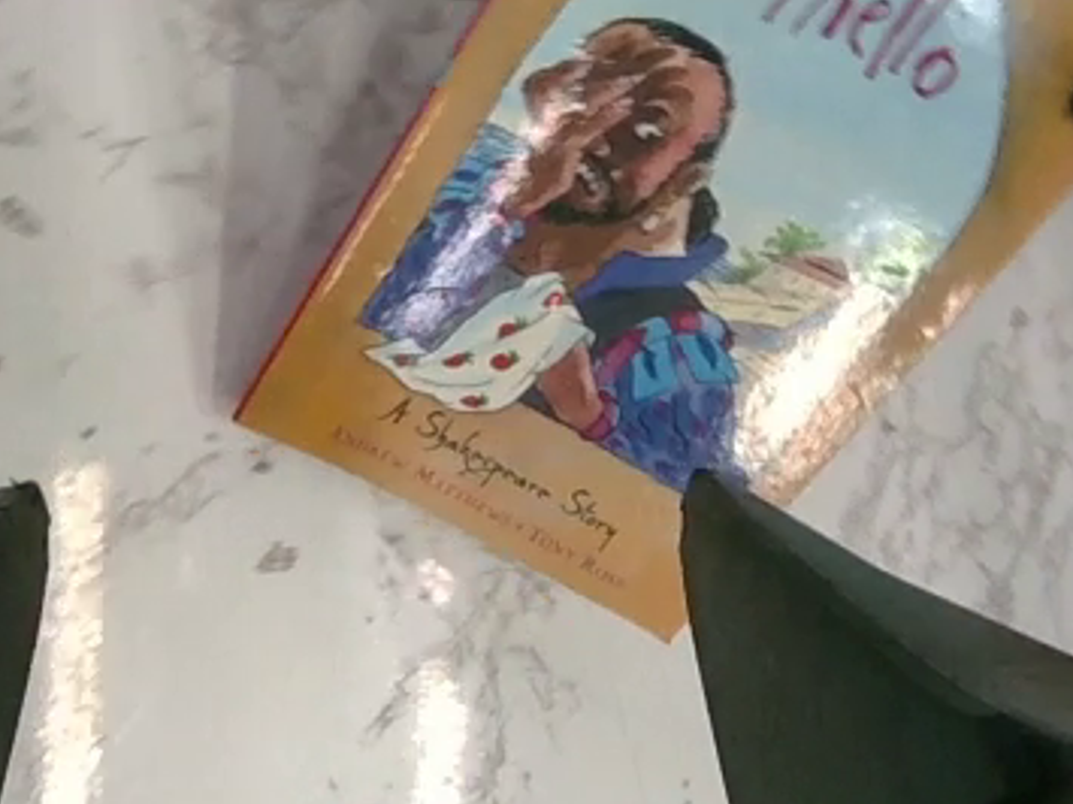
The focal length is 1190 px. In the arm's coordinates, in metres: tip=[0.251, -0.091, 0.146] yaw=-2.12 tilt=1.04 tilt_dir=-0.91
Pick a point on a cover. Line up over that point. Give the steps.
Cover: pixel (742, 128)
Spot straight below the gripper: (52, 472)
Offset right in the picture ≈ 0.120 m
Offset up in the picture ≈ 0.074 m
Picture right, in the arm's axes = (cos(yaw), sin(yaw)) = (cos(-2.12), sin(-2.12)) = (-0.522, -0.853)
Picture up, in the arm's axes = (-sin(yaw), cos(yaw)) = (0.853, -0.522)
Move = offset right · picture right + offset up · picture up = 0.120 · (-0.522, -0.853) + 0.074 · (0.853, -0.522) = (0.000, -0.141) m
New position = tip + move = (0.251, -0.091) + (0.000, -0.141) = (0.251, -0.232) m
Length of the move = √(0.000² + (-0.141)²) = 0.141 m
Already lined up (within 0.02 m)? 0.141 ≥ 0.02, so no
